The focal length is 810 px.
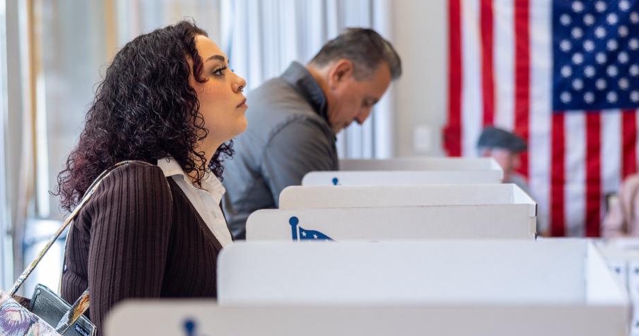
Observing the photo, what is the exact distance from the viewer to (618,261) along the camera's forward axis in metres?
3.28

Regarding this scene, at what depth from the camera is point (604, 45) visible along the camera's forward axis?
4040mm

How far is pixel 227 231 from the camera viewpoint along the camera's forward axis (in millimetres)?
1375

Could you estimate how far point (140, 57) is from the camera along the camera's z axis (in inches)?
50.8

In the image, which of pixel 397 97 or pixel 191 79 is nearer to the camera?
pixel 191 79

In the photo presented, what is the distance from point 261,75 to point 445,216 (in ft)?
8.68

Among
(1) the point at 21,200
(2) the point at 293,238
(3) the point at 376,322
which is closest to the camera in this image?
(3) the point at 376,322

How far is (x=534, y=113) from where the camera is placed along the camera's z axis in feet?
13.5

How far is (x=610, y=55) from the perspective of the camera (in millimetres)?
4048

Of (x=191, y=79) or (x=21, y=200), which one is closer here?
(x=191, y=79)

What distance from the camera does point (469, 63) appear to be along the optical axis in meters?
4.15

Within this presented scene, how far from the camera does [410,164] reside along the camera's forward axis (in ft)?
7.02

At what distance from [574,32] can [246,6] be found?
1.63 metres

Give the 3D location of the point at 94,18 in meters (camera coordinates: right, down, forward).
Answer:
(-1.06, -0.70, 3.83)

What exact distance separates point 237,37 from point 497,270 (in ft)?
10.3

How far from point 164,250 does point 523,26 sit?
131 inches

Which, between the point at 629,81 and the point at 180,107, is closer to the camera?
the point at 180,107

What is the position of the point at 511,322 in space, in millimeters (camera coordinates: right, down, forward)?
(132, 106, 562)

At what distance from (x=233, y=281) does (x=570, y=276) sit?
33cm

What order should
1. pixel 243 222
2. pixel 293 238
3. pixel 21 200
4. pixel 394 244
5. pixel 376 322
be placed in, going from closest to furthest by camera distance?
pixel 376 322 < pixel 394 244 < pixel 293 238 < pixel 243 222 < pixel 21 200

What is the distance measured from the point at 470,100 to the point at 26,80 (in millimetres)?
2171

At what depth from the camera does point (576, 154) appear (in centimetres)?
412

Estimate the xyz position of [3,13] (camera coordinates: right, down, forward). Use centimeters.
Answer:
(-146, -71, 374)
